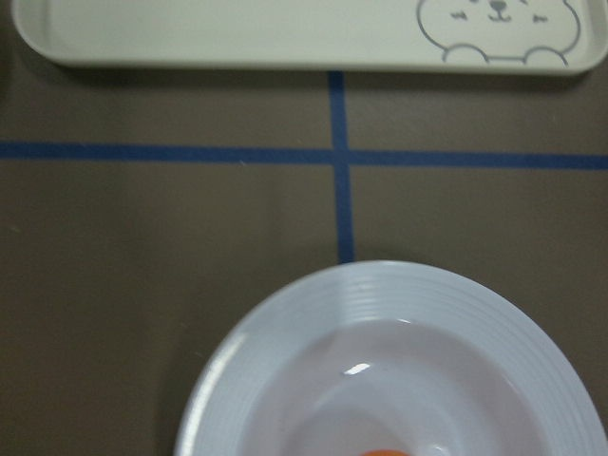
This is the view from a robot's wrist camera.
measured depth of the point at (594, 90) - 0.33 meters
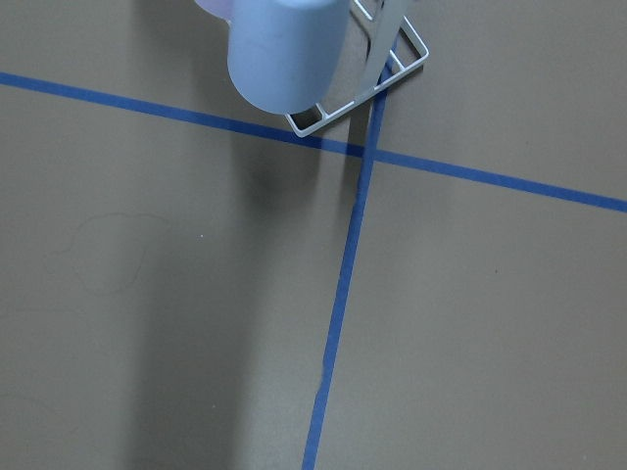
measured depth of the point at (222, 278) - 0.39 meters
